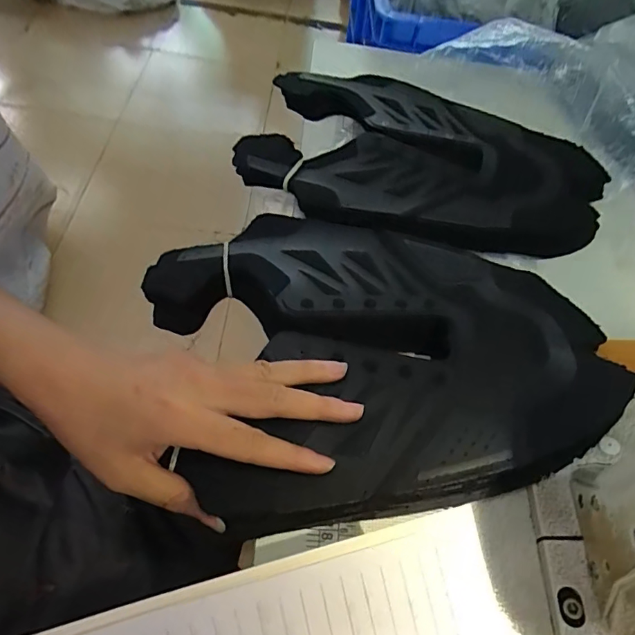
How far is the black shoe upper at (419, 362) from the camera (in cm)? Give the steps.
Opposite edges: (164, 457), (634, 380)
Real size ~ 31.1 cm
Apparent size = sqrt((634 - 164)**2 + (457 - 380)**2) = 476 px
Focal length ~ 470 px
Distance from the camera = focal length * real size / apparent size = 470 * 31.1 / 476 = 30.7 cm
